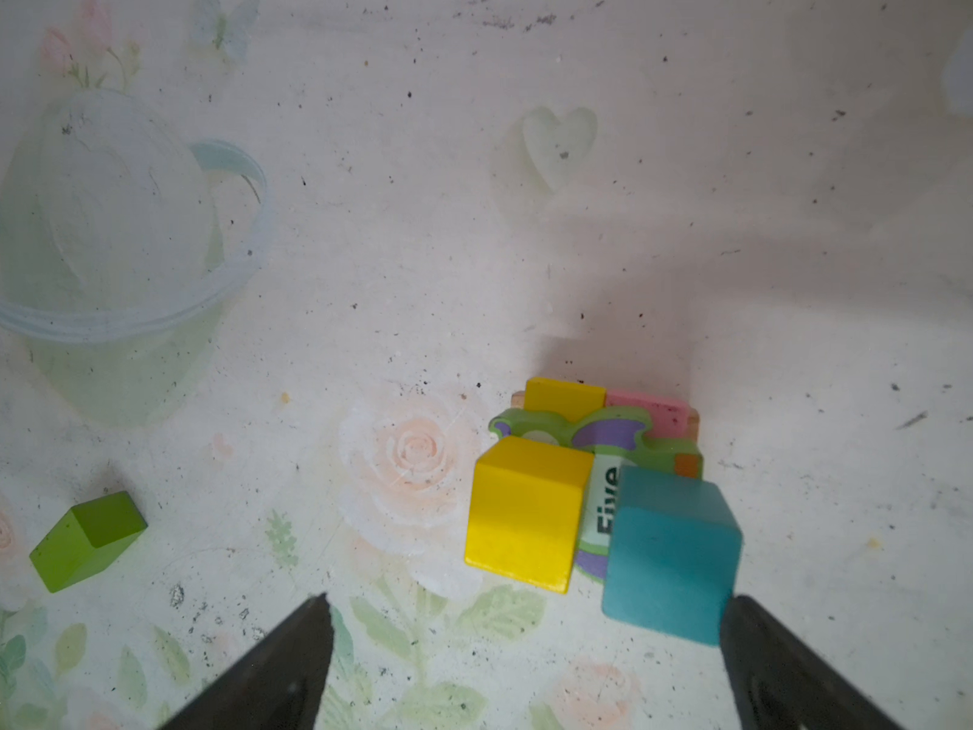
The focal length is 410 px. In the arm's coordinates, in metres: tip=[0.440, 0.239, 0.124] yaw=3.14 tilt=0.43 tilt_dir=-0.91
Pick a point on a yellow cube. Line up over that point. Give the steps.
Yellow cube: pixel (528, 475)
Going straight down, the gripper lands at: (541, 576)
Gap right in the image ~ -0.003 m
Gap up in the image ~ 0.026 m
Image right, in the arm's axes = (cos(yaw), sin(yaw)) = (cos(3.14), sin(3.14)) = (-1.000, 0.002)
Image up, in the arm's axes = (-sin(yaw), cos(yaw)) = (-0.002, -1.000)
Move = gap right * image right + gap up * image up = -0.003 * (-1.000, 0.002) + 0.026 * (-0.002, -1.000) = (0.003, -0.026) m
Target = tip + move = (0.440, 0.239) + (0.003, -0.026) = (0.443, 0.213) m
Distance to move = sqrt(0.003**2 + (-0.026)**2) = 0.026 m
Lined up to begin with (within 0.02 m)? 0.026 >= 0.02, so no
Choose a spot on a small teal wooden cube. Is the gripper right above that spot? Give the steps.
Small teal wooden cube: pixel (674, 556)
Going straight down, the gripper lands at: (541, 576)
Gap right in the image ~ 0.034 m
Gap up in the image ~ 0.010 m
Image right, in the arm's axes = (cos(yaw), sin(yaw)) = (cos(3.14), sin(3.14)) = (-1.000, 0.002)
Image up, in the arm's axes = (-sin(yaw), cos(yaw)) = (-0.002, -1.000)
Move = gap right * image right + gap up * image up = 0.034 * (-1.000, 0.002) + 0.010 * (-0.002, -1.000) = (-0.034, -0.010) m
Target = tip + move = (0.440, 0.239) + (-0.034, -0.010) = (0.406, 0.229) m
Distance to move = sqrt((-0.034)**2 + (-0.010)**2) = 0.035 m
Lined up (within 0.02 m)? 0.035 >= 0.02, so no
